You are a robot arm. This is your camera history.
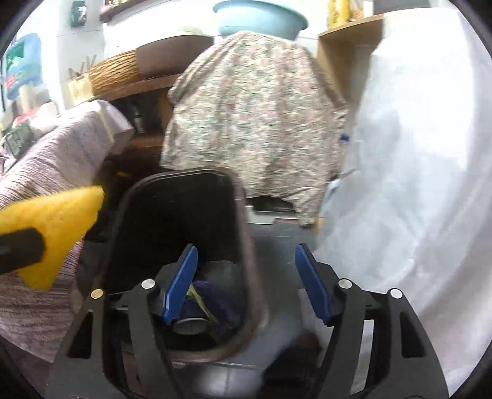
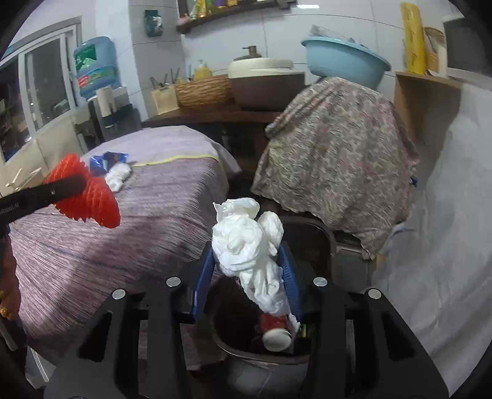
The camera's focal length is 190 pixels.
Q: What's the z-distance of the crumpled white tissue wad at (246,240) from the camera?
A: Approx. 4.3 inches.
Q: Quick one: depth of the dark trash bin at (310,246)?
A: Approx. 16.4 inches.
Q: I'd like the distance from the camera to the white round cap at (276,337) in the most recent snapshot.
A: Approx. 12.7 inches.
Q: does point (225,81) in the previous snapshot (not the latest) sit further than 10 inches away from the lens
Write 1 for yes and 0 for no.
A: 1
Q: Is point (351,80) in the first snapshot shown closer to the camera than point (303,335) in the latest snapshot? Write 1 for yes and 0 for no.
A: 0
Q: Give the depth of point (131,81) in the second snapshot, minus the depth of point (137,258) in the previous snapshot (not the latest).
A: 19.9 inches.
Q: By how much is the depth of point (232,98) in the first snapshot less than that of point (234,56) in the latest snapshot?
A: 14.9 inches.
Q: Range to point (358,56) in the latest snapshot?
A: Approx. 14.7 inches.
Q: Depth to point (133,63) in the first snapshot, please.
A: Approx. 19.0 inches.
